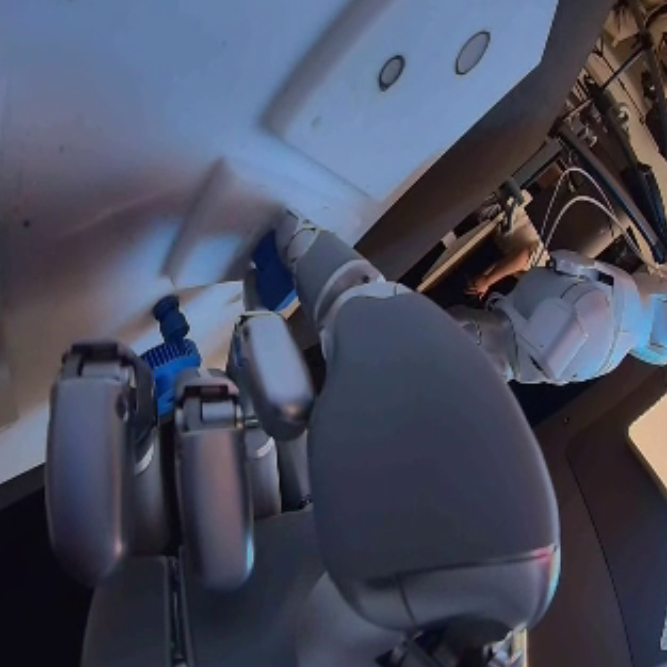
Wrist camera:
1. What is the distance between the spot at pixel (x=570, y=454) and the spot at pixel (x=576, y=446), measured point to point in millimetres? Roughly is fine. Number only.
94
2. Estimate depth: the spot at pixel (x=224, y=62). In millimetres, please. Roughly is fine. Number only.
60
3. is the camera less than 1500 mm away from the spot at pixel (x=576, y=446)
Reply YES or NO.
NO.
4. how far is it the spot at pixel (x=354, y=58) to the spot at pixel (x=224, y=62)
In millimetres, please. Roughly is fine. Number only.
40
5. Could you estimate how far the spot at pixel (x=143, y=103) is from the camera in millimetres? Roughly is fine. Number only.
52
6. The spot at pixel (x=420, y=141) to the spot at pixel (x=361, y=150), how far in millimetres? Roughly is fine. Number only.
54
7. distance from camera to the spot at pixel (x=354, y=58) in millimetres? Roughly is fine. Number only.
74
